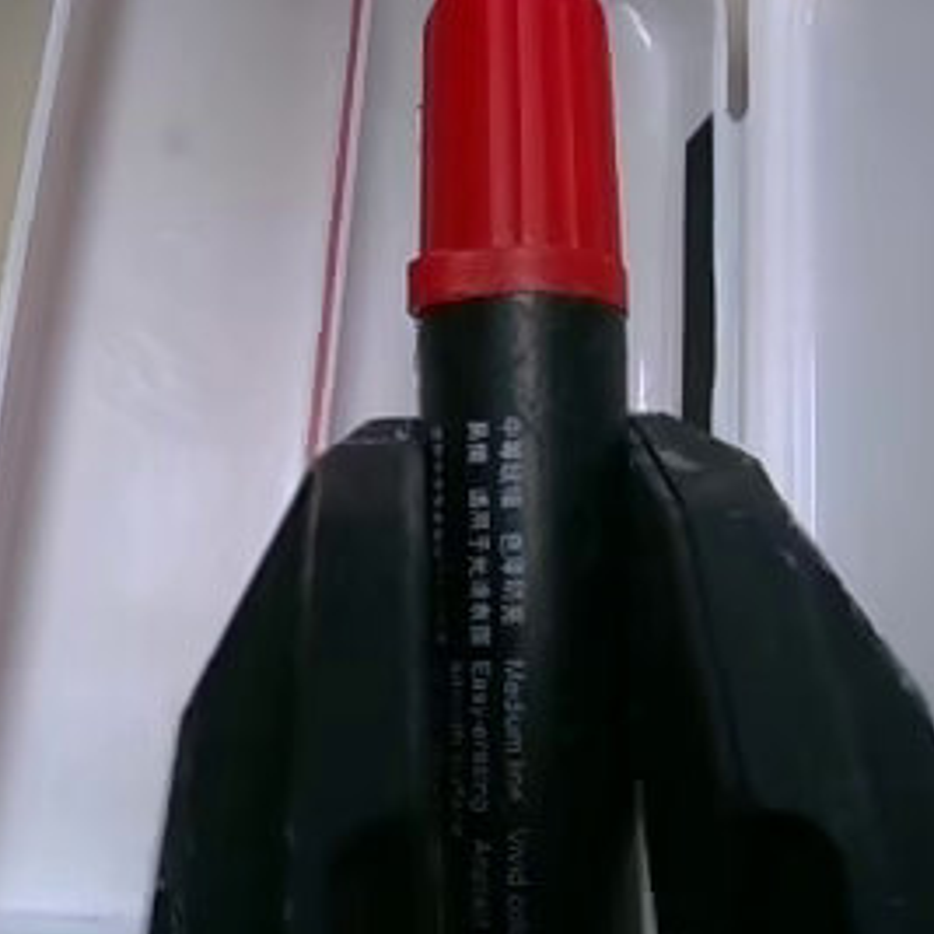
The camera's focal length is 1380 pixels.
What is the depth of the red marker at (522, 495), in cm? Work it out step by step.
Physical size ≈ 1.4 cm
Endpoints: (433, 497), (618, 493)
Size in the image = √((618 - 433)² + (497 - 493)²) = 185 px
Distance = focal length · physical size / size in the image = 1380 · 1.4 / 185 = 10.4 cm
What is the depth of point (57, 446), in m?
0.160
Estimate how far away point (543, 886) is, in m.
0.095
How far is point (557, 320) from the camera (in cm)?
10.6
